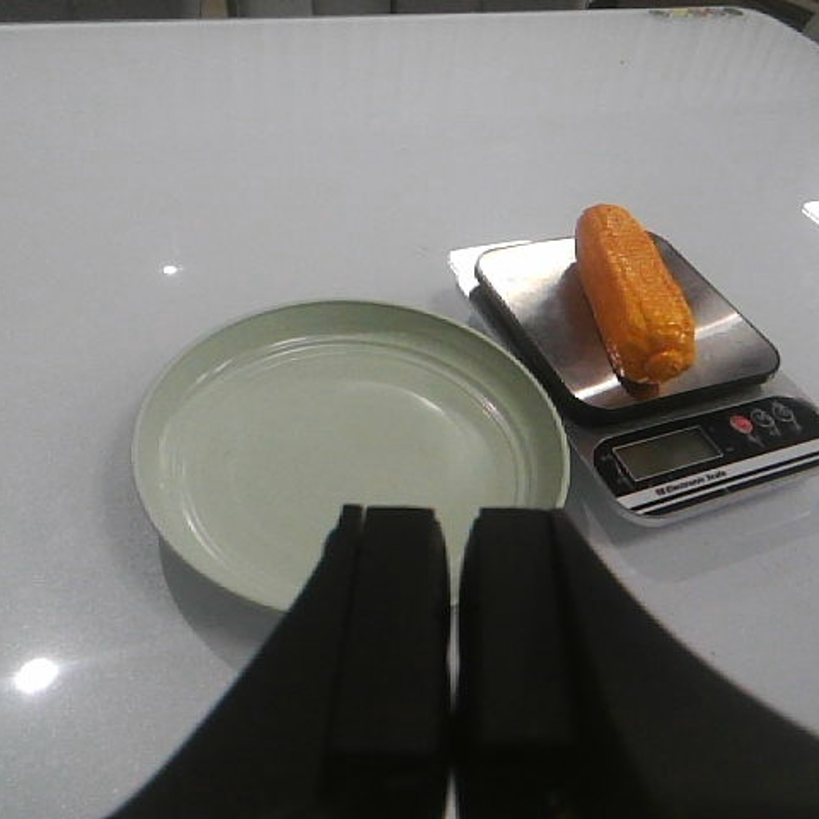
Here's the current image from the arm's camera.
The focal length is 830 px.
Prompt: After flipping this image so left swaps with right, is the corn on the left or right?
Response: left

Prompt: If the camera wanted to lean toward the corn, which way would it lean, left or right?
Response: right

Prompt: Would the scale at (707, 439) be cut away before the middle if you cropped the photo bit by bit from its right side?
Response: yes

